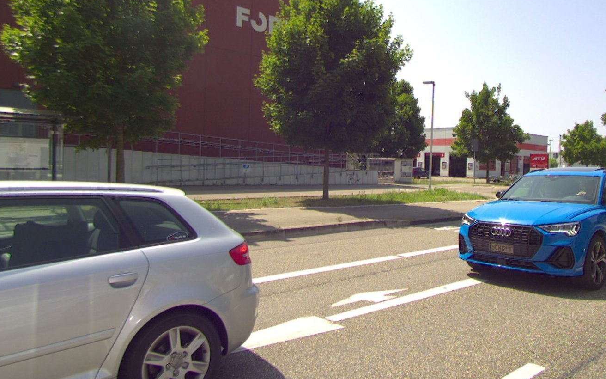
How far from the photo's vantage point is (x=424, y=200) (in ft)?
61.3

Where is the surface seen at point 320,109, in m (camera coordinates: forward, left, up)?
(15.97, -0.64, 2.68)

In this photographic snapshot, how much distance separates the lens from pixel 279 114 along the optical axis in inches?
627

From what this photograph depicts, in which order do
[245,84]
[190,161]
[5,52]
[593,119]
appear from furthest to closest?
[593,119], [245,84], [190,161], [5,52]

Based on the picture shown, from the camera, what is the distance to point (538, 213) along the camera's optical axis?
590 centimetres

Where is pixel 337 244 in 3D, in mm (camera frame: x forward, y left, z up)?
(9511, -731, -1095)

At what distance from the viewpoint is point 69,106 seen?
12.3 m

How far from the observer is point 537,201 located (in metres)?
6.45

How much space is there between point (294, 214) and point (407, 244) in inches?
170

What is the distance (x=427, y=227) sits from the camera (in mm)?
12573

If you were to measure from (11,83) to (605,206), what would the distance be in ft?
76.9

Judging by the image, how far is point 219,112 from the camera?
2750cm

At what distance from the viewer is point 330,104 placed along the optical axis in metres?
15.5

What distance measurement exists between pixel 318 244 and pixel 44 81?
7.80m

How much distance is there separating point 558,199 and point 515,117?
35.3 meters

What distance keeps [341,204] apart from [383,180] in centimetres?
1777

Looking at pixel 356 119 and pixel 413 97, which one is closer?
pixel 356 119

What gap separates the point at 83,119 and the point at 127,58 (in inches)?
77.3

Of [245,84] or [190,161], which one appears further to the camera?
[245,84]

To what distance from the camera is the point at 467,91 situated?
1522 inches

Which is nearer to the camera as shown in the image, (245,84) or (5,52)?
(5,52)

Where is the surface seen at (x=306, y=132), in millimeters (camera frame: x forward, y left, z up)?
(16329, -138, 1961)

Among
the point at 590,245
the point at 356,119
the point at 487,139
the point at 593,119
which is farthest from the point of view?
the point at 593,119
